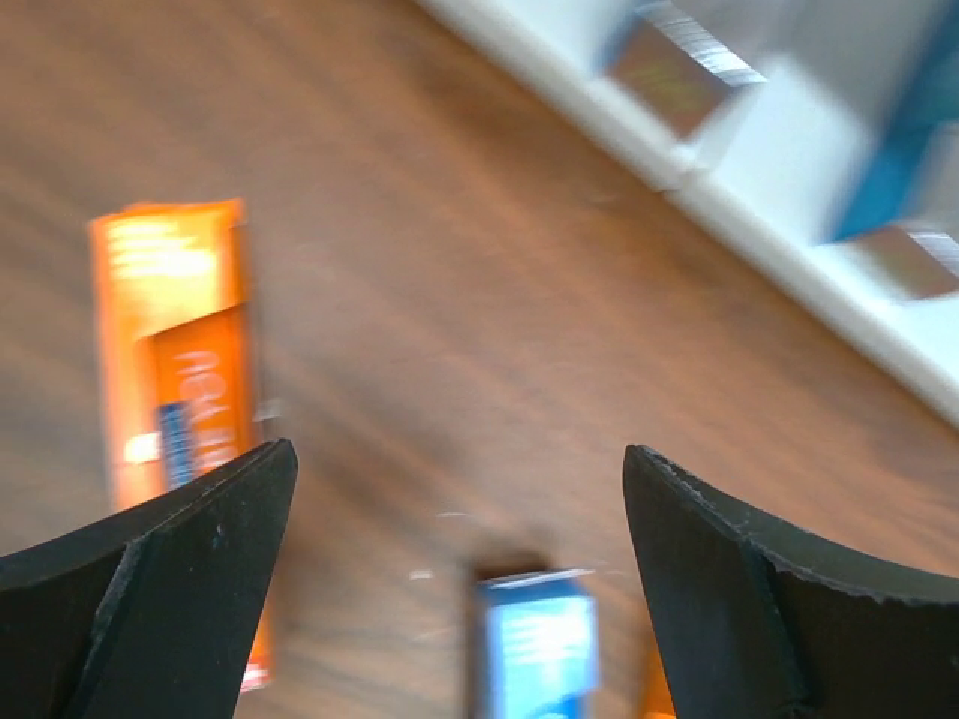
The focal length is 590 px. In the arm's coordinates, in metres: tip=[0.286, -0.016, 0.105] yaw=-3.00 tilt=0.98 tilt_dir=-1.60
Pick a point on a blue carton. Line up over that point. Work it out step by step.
Blue carton: pixel (537, 644)
Spot straight below the gripper: (408, 451)
Offset right in the image ≈ 0.044 m
Offset up in the image ≈ -0.069 m
Image right, in the arm's axes = (cos(yaw), sin(yaw)) = (cos(-3.00), sin(-3.00)) = (-0.990, -0.141)
Image up, in the arm's axes = (-sin(yaw), cos(yaw)) = (0.141, -0.990)
Move = offset right × image right + offset up × image up = 0.044 × (-0.990, -0.141) + (-0.069) × (0.141, -0.990) = (-0.053, 0.062) m
New position = tip + move = (0.286, -0.016) + (-0.053, 0.062) = (0.233, 0.046) m
Distance to move = √((-0.053)² + 0.062²) = 0.082 m
Already lined up (within 0.02 m)? 0.082 ≥ 0.02, so no
